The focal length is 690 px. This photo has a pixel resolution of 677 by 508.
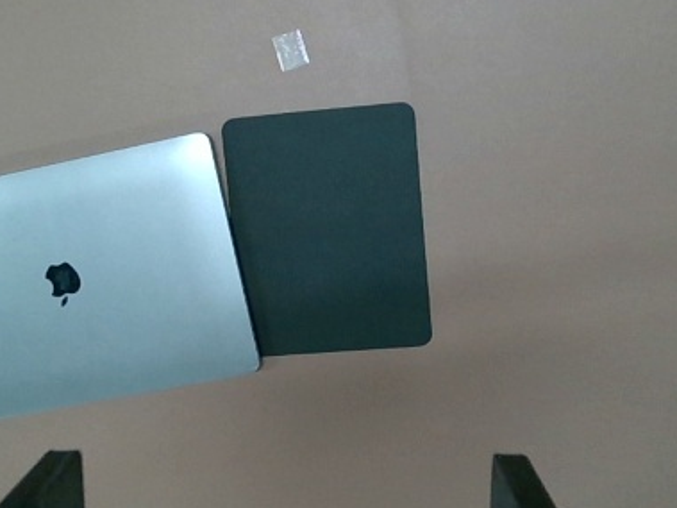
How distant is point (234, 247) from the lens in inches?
23.23

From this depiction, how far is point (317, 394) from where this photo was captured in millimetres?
611

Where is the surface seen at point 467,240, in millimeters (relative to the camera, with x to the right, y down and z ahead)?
(107, -12, 580)

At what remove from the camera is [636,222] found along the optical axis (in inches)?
22.41

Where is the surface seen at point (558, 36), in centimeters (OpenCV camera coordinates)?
(17.7, -17.5, 54.7)

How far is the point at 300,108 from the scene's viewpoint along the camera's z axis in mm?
570

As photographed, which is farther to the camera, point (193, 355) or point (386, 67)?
point (193, 355)

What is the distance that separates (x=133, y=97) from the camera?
57.7 cm

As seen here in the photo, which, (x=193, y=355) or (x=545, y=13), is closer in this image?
(x=545, y=13)

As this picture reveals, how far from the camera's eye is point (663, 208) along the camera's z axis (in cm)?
56.6

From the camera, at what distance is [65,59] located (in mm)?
576

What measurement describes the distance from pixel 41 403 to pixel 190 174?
246 millimetres

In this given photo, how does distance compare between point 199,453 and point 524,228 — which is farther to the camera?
point 199,453

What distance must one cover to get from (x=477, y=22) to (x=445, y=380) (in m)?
0.30

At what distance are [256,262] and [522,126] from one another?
249 millimetres

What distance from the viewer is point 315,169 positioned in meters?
0.58

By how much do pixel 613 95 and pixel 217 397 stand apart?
0.42 meters

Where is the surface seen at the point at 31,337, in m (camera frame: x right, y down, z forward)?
(-0.269, 0.072, 0.606)

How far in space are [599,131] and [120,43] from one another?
0.40m

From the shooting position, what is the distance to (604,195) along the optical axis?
0.57 meters

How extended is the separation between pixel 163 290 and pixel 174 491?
0.19 meters
